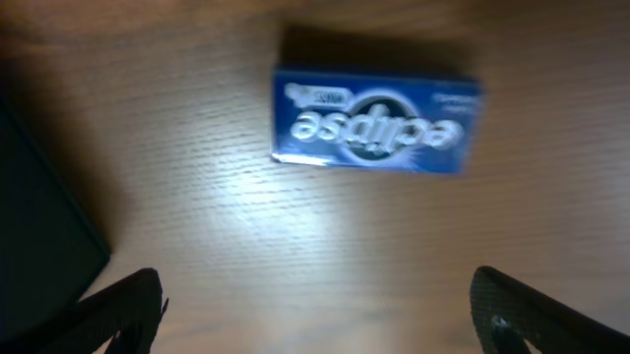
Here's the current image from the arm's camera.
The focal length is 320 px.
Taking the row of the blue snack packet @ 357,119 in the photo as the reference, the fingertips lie below it.
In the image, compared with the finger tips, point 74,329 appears lower.
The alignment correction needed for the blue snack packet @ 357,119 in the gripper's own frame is 0.02 m to the right and 0.04 m up.
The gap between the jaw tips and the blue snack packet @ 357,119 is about 0.06 m.
